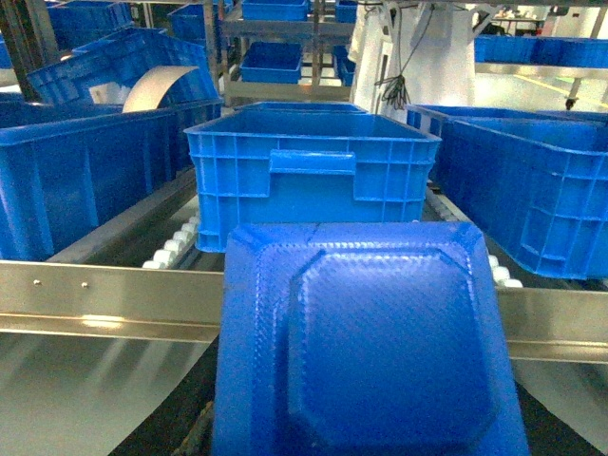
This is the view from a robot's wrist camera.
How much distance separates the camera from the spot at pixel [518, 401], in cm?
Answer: 6.5
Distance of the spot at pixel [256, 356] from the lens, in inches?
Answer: 2.5
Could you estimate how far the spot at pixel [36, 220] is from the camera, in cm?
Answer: 45.1
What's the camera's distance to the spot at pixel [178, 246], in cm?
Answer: 56.0
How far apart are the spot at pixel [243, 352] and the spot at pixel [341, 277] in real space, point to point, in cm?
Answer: 2.0
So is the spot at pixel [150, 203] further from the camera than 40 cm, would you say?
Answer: yes
